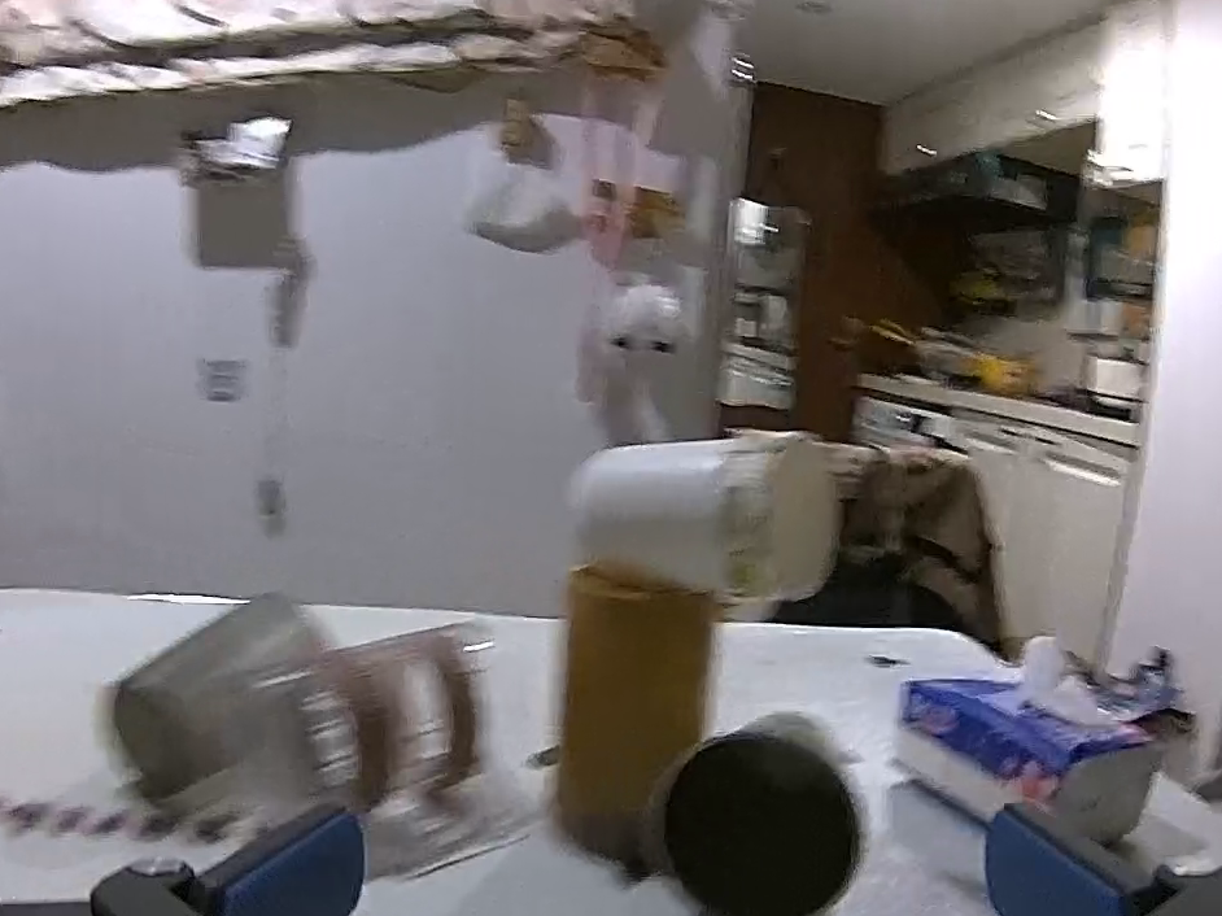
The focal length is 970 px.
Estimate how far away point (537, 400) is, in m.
1.277
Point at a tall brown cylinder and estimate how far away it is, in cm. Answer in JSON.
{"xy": [636, 664], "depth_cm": 39.1}
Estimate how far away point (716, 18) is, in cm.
118.7
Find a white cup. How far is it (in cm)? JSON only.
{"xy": [729, 518], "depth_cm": 35.5}
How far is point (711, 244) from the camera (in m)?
1.270
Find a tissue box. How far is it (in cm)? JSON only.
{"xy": [989, 751], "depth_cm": 44.6}
